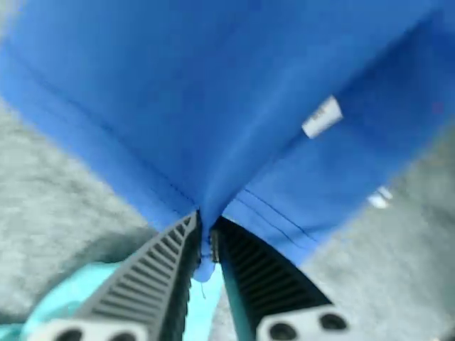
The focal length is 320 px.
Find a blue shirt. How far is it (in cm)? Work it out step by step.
Position in the image: (234, 93)
Edge pixels: (54, 140), (429, 140)
Apparent size = 429 − 54 = 375 px
True size ≈ 17.2 cm
Distance from the camera = focal length × true size ÷ apparent size = 320 × 17.2 ÷ 375 = 14.7 cm
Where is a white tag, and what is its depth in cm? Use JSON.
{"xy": [321, 117], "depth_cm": 13.6}
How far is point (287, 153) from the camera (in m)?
0.143
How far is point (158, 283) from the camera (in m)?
0.091
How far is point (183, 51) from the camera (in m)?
0.135
